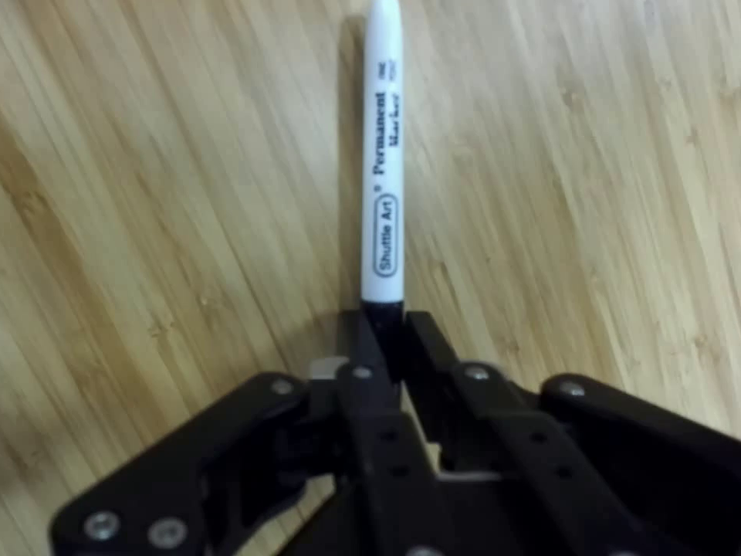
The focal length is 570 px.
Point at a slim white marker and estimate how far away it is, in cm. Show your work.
Location: (383, 177)
Edge pixels: (363, 152), (403, 152)
Span in pixels = 403 - 363 = 40 px
Real span ≈ 1.1 cm
Depth = focal length · real span / span in pixels = 570 · 1.1 / 40 = 15.7 cm
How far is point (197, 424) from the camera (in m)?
0.11
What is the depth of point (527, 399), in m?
0.13
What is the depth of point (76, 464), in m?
0.15
